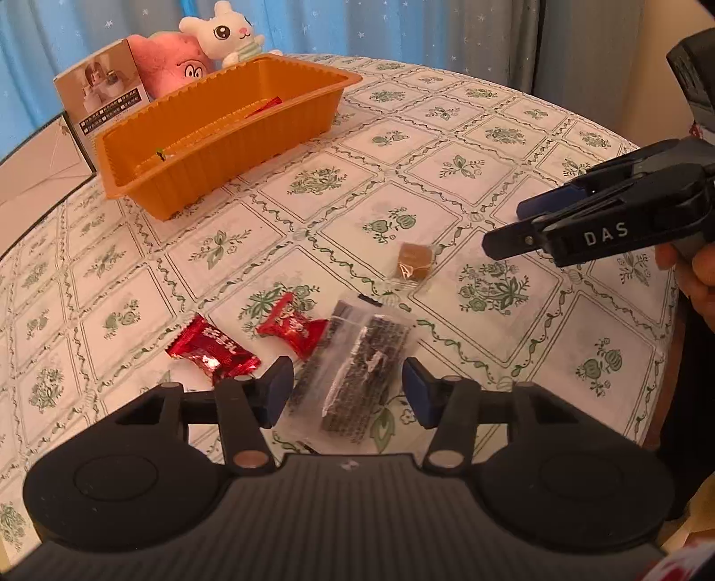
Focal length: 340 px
Q1. Find the true width of the brown wrapped cube. No need to be exact.
A1. ~2 centimetres

Q2. which is nearer, the orange tray or the dark seaweed packet
A2. the dark seaweed packet

Q3. Checking: how far is the brown wrapped cube from my camera right now? No need to be exact.
A3. ~20 centimetres

Q4. In the actual world, the dark seaweed packet located at x=357, y=383 is how far from the orange tray located at x=147, y=147? No need to be exact.
A4. ~40 centimetres

